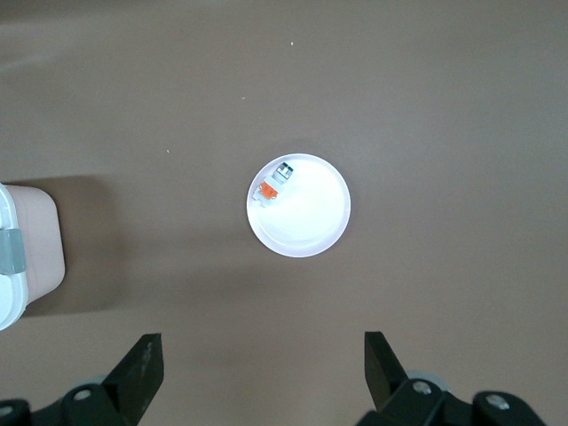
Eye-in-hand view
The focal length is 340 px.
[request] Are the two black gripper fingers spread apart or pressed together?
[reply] Spread apart
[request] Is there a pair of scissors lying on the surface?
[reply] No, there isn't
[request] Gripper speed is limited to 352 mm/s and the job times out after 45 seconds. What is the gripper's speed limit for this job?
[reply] 352 mm/s
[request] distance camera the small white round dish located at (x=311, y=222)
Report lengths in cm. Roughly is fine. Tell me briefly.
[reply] Close to 63 cm.
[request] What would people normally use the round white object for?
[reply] Serving or holding food
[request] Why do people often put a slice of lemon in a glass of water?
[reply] It gives the water a fresh, slightly sour flavour.
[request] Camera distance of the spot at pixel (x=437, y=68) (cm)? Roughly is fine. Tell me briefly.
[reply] Maybe 60 cm.
